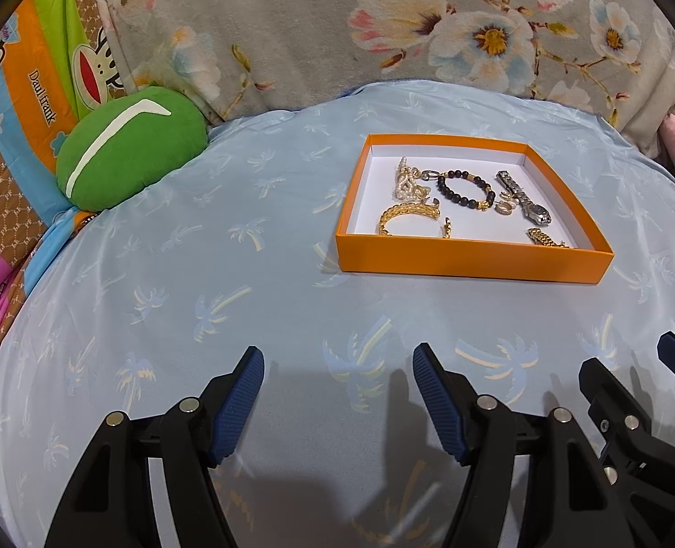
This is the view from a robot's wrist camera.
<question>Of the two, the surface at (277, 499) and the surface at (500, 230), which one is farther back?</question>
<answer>The surface at (500, 230).</answer>
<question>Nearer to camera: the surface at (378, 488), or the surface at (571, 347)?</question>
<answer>The surface at (378, 488).</answer>
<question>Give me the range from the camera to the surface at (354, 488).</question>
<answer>9.6 centimetres.</answer>
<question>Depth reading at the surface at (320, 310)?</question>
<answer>17.1 centimetres.</answer>
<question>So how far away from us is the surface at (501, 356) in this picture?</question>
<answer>12.9 centimetres.</answer>
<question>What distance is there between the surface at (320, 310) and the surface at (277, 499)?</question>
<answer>11.3 centimetres.</answer>
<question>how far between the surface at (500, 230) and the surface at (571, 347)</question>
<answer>11.6 centimetres.</answer>
